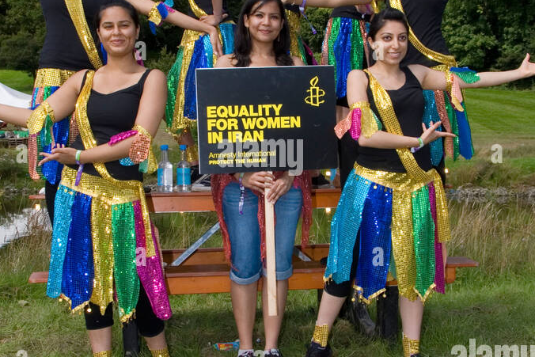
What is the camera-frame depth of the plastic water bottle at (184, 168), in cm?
519.5
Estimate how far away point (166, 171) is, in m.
5.332
